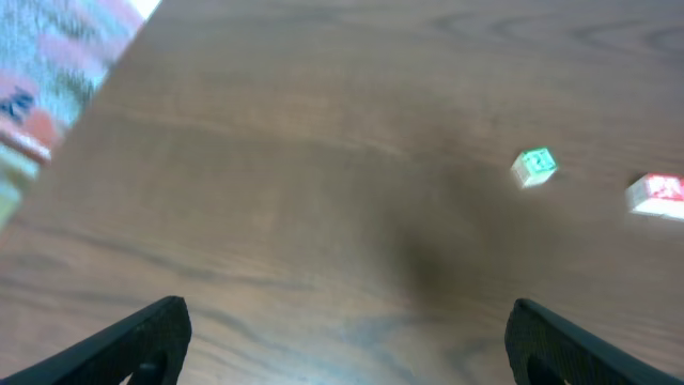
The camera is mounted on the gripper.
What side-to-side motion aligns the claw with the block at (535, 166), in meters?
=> right 0.207 m
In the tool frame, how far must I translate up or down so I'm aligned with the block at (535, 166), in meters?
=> down 0.066 m
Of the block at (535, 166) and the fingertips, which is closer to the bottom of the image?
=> the fingertips
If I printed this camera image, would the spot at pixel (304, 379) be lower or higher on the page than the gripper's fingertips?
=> lower
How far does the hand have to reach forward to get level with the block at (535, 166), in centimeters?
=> approximately 27.7 cm
